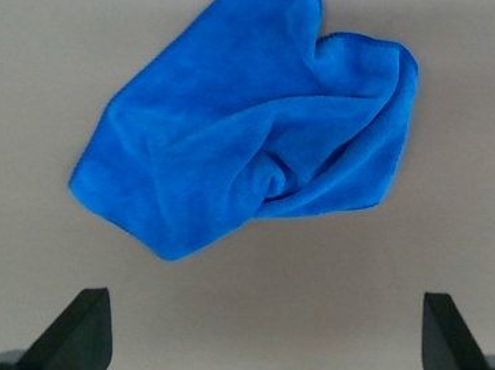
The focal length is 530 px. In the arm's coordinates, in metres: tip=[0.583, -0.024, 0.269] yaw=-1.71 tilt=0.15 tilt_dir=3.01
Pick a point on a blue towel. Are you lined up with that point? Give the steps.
Blue towel: at (258, 118)
Spot straight below the gripper: (288, 100)
Offset right in the picture ≈ -0.023 m
Offset up in the picture ≈ -0.013 m
Picture right, in the arm's axes = (cos(yaw), sin(yaw)) = (cos(-1.71), sin(-1.71)) = (-0.139, -0.990)
Picture up, in the arm's axes = (-sin(yaw), cos(yaw)) = (0.990, -0.139)
Move = offset right × picture right + offset up × picture up = -0.023 × (-0.139, -0.990) + (-0.013) × (0.990, -0.139) = (-0.010, 0.025) m
Target = tip + move = (0.583, -0.024) + (-0.010, 0.025) = (0.573, 0.001) m
Length of the move = √((-0.010)² + 0.025²) = 0.027 m
Lined up (within 0.02 m)? 0.027 ≥ 0.02, so no
